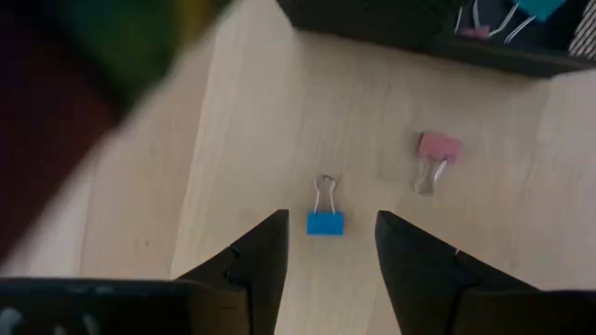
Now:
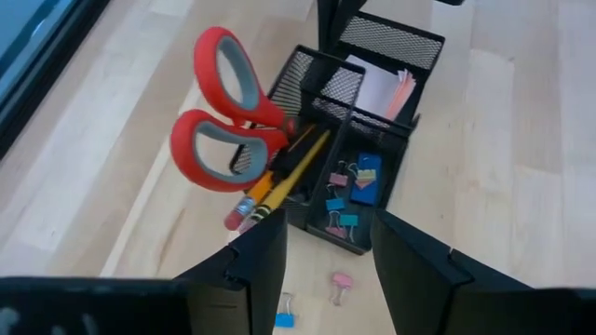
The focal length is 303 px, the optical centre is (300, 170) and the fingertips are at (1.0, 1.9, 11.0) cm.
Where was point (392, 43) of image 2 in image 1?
out of view
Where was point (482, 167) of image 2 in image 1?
out of view
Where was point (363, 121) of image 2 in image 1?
out of view
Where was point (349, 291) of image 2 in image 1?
[452, 166]
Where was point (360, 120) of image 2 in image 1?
out of view
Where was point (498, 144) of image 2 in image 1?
out of view
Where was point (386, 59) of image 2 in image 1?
out of view
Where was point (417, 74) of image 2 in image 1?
out of view
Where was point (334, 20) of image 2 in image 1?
out of view
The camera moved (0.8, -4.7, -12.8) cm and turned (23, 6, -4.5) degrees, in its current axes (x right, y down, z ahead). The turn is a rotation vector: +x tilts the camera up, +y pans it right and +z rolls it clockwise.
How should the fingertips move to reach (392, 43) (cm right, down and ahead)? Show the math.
Match in image 1: out of view, so can't triangulate
Depth by eye ~ 28.8 cm
Right of the camera = (x - centre x) * depth / focal length = (392 - 300) * 28.8 / 303 = 8.7 cm
Down from the camera = (y - centre y) * depth / focal length = (43 - 170) * 28.8 / 303 = -12.1 cm
Offset = (right, down, depth) - fingertips = (8.7, -12.1, 28.8) - (1.0, 1.9, 11.0) = (7.7, -14.0, 17.8) cm
Would closing now pinch that exact spot? no
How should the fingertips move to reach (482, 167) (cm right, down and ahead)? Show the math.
Match in image 1: out of view, so can't triangulate
Depth by eye ~ 28.7 cm
Right of the camera ~ 17.5 cm
Down from the camera ~ -0.3 cm
Offset = (right, down, depth) - fingertips = (17.5, -0.3, 28.7) - (1.0, 1.9, 11.0) = (16.5, -2.2, 17.7) cm
Would closing now pinch that exact spot? no
